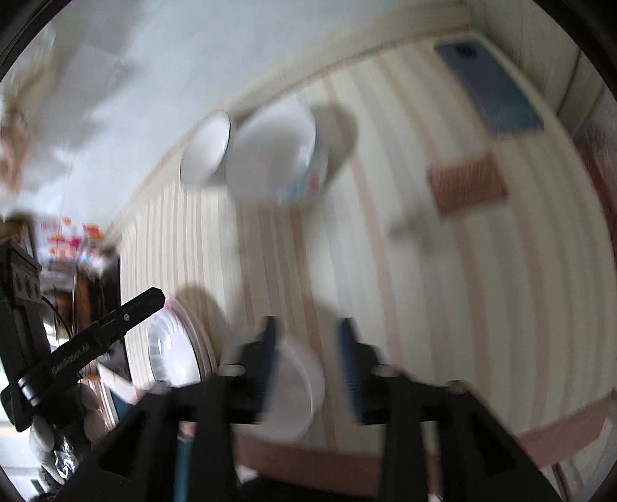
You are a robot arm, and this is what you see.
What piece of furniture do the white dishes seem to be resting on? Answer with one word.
Table
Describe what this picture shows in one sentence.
A blurry view from above, with black gripper jaws in front, shows white dishes, a small brown item and a dark flat object on a striped wooden surface.
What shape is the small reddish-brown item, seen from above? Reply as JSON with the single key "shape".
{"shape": "rectangle"}
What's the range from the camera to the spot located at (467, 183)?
20cm
